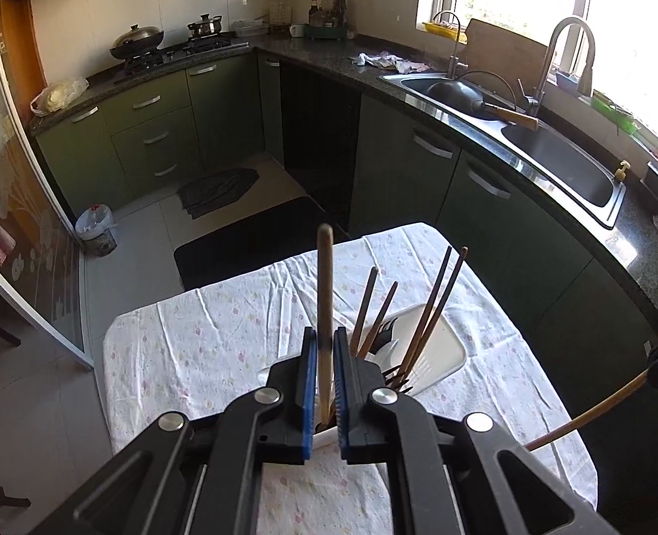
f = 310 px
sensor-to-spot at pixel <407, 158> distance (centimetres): 83
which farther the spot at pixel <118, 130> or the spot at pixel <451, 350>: spot at pixel <118, 130>
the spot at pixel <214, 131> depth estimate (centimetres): 153
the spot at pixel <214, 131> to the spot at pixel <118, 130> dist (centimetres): 56
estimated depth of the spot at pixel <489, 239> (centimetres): 69
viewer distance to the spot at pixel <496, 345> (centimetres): 38
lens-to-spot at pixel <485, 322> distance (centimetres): 41
